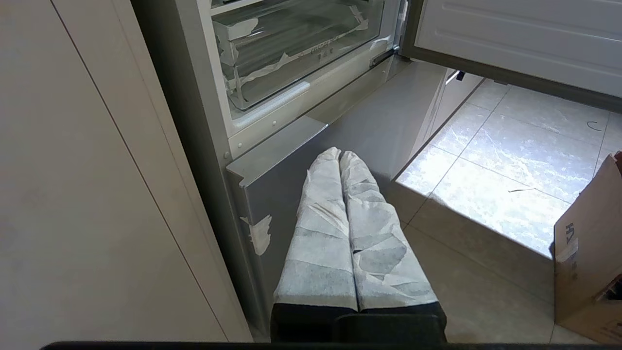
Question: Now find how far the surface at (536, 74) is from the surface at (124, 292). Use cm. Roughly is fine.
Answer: 84 centimetres.

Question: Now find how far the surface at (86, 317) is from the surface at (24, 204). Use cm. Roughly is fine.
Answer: 22 centimetres.

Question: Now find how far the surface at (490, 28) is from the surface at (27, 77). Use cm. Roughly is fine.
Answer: 73 centimetres.

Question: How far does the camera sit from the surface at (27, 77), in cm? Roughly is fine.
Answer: 29 centimetres.

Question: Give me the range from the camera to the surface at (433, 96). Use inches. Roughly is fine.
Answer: 48 inches.

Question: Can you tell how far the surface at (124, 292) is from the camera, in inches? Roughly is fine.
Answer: 19 inches.

